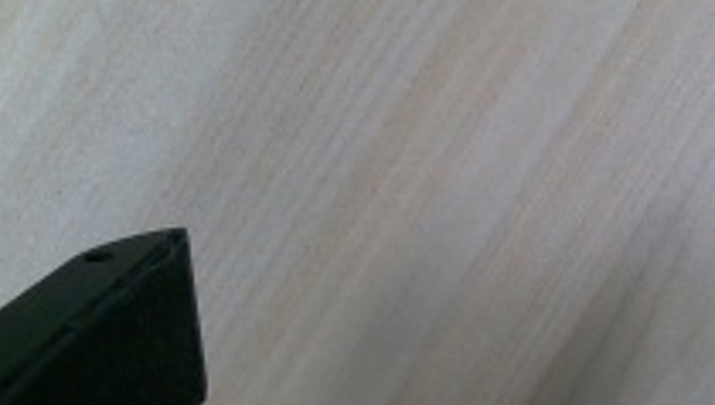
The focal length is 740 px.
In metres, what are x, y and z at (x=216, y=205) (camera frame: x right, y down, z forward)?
(-0.025, 0.001, 0.141)

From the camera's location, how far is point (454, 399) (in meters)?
0.133

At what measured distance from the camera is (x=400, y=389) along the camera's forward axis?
134 millimetres

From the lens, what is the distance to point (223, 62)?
143 millimetres

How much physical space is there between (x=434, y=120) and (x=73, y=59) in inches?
2.59

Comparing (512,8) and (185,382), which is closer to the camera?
(185,382)

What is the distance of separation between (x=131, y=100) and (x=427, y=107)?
0.175 ft

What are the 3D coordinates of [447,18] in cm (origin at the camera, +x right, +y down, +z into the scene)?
(1.7, -3.4, 14.0)

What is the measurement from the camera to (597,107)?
5.33 inches

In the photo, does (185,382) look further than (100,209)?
No

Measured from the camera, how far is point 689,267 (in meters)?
0.131

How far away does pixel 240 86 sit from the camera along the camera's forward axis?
0.468ft

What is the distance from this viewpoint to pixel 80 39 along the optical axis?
146 millimetres

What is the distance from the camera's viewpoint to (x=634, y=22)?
136mm

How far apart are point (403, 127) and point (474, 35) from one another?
0.022 meters

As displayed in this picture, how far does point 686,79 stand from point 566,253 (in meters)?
0.041

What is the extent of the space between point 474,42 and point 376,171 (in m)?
0.031

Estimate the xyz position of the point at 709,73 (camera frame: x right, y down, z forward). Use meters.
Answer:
(0.067, -0.025, 0.134)

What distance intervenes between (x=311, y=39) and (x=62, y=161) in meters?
0.050

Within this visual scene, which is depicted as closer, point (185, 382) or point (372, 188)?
point (185, 382)

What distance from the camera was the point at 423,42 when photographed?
0.140 metres
